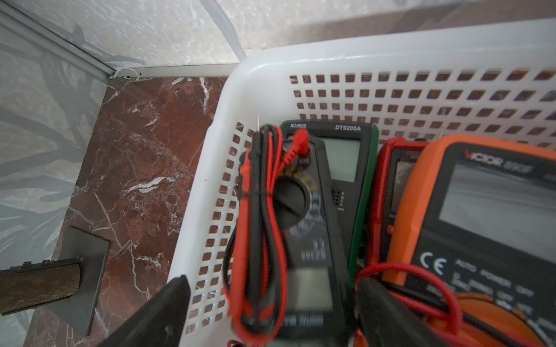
What is the remaining forward travel for the fingers to reach the basket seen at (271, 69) (metres)?
Answer: 0.106 metres
Distance of the green meter from the gripper fingertips (metres)?
Answer: 0.104 metres
What left/right and up/down correction puts the basket dead ahead of the jaws (metres)?
Answer: left: 0.001 metres; up: 0.088 metres
